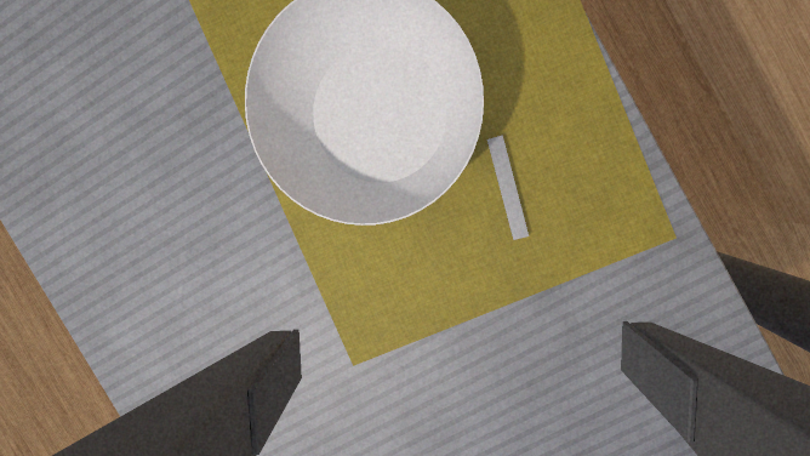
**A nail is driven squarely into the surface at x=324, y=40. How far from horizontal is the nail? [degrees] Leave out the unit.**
35

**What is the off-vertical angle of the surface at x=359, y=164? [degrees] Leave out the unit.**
90

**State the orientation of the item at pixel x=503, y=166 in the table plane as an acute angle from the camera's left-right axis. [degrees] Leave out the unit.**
74

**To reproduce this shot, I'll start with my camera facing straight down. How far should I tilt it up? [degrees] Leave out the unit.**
11

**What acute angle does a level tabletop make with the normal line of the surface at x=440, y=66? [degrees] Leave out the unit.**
39

